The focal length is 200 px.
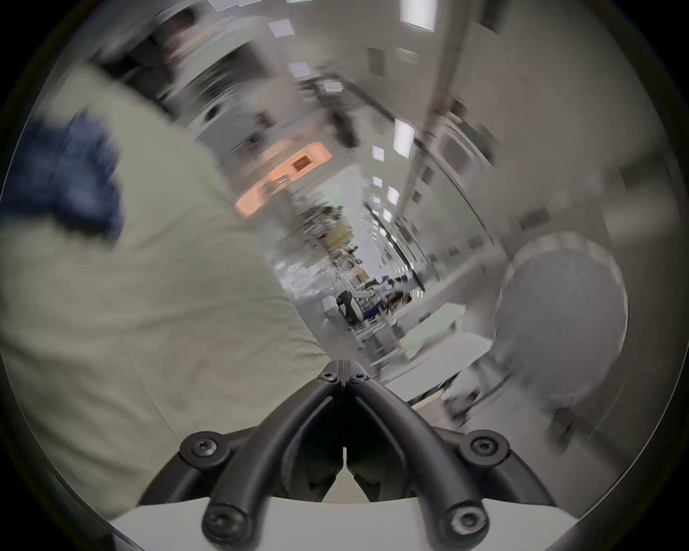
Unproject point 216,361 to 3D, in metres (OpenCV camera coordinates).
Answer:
(-0.285, 0.191, 0.368)

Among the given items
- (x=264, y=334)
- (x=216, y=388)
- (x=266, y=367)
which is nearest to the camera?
(x=216, y=388)

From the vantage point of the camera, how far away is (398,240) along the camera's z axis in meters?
5.495

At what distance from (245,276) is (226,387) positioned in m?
0.419

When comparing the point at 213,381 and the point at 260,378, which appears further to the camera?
the point at 260,378

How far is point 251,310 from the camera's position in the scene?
24.50 inches

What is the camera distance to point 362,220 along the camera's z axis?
565.6cm

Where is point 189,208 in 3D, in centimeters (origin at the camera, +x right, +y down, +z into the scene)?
(-47.2, -20.5, 48.1)

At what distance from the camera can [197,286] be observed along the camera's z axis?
41.5 centimetres

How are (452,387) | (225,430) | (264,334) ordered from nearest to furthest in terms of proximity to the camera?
(225,430) < (264,334) < (452,387)

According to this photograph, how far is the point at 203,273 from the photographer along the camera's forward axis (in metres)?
0.456

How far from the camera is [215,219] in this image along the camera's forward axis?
2.020ft

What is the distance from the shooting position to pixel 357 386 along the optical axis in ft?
0.267

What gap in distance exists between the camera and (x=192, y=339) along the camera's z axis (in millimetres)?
332

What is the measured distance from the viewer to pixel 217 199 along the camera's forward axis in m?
0.677

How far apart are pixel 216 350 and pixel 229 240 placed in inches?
17.32

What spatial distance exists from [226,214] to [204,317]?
49.9 cm

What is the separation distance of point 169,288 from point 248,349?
27.4 cm

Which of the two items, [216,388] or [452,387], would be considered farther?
[452,387]

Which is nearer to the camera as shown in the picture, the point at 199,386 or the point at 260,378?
the point at 199,386

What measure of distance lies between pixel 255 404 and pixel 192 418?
0.199 m

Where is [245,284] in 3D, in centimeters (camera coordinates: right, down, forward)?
(-34.6, 3.1, 65.5)

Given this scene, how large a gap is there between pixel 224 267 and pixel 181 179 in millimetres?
334
